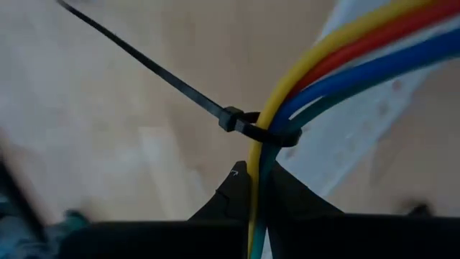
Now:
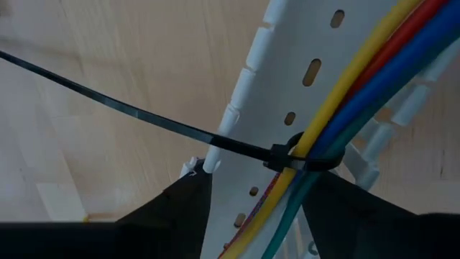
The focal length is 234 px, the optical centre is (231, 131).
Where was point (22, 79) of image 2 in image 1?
[145, 40]
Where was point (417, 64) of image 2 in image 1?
on the gripper
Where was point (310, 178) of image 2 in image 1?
on the gripper
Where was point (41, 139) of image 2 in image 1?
[154, 91]
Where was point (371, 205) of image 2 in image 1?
on the gripper
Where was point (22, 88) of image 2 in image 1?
[144, 48]
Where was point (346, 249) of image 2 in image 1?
on the gripper
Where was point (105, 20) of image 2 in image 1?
out of view
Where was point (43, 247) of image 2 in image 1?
on the gripper
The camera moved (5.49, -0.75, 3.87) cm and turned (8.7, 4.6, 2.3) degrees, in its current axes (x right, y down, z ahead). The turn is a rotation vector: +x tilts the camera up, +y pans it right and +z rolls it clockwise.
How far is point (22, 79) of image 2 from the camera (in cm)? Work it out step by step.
Match in image 1: (145, 40)
Lens distortion: small
With the camera's turn undone = (145, 40) rotated by (-8.7, -4.6, -2.3) degrees = (125, 80)
Disparity in x = 125 − 22 = 103 px
Pixels from centre = 125 − 231 = -106 px
Depth = (focal length × move right − pixels from centre × move ahead) ÷ disparity = (234 × 5.49 − (-106) × 3.87) ÷ 103 = (1284.66 − (-410.22)) ÷ 103 = 1694.88 ÷ 103 = 16.5 cm
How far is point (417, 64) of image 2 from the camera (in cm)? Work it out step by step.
Match in image 1: it moves with the camera, so can't triangulate
Depth ≈ 6.6 cm
